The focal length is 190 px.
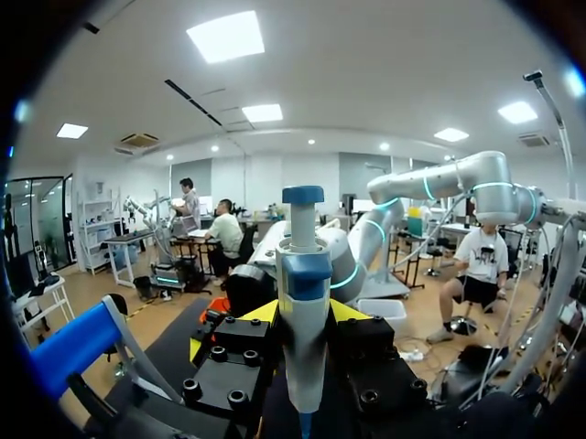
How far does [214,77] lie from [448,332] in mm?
3496

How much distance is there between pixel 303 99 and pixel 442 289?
2.849m

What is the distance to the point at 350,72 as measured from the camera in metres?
1.617

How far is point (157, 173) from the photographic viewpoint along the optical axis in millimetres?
4740

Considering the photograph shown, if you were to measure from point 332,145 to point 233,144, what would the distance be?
7.923 feet

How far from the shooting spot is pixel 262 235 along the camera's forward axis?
12.916 feet

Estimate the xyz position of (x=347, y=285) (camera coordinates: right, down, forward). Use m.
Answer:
(0.094, 0.119, 0.385)

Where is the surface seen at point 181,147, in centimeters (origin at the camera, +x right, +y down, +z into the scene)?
(-278.1, -187.0, 359.0)

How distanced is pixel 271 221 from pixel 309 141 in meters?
2.051

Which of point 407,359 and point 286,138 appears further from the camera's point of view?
point 286,138

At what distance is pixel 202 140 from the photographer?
3434 mm

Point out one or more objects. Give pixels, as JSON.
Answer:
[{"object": "pipette", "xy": [304, 312]}]

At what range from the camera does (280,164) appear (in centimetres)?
508.6

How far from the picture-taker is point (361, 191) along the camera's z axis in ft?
17.642

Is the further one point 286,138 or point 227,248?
point 286,138

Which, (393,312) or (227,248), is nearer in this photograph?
(393,312)

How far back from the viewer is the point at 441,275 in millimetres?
2578

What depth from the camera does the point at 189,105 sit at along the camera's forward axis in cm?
203.6
